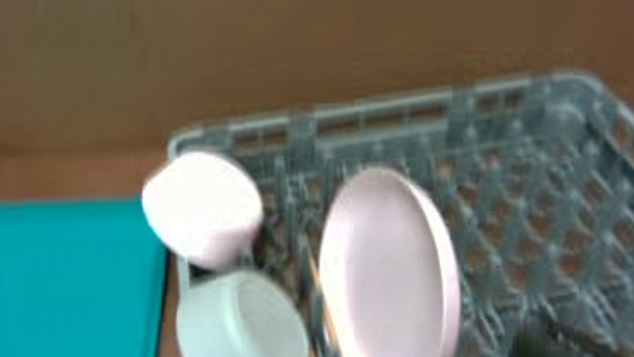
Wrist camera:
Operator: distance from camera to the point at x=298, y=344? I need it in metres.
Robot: 0.454 m
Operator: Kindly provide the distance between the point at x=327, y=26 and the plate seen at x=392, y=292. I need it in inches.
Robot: 12.2 in
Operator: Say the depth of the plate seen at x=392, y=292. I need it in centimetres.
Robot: 46.0 cm
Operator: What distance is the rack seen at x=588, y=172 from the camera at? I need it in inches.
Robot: 25.8 in
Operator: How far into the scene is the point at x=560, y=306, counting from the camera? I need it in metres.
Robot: 0.557 m
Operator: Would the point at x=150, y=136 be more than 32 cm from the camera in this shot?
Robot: yes
